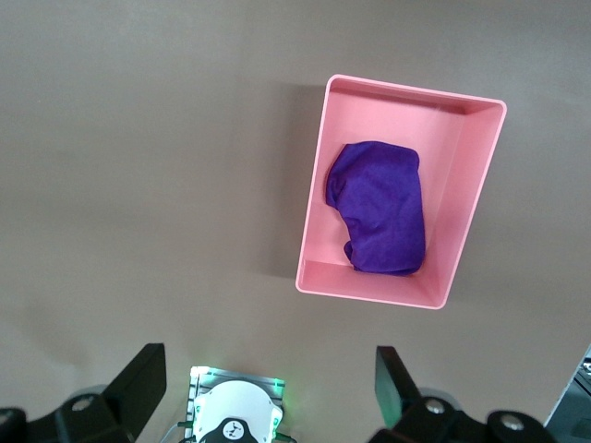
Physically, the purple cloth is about 22.7 centimeters in length.
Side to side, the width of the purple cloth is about 13.6 centimeters.
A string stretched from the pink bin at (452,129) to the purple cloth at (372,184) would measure 15.7 centimeters.
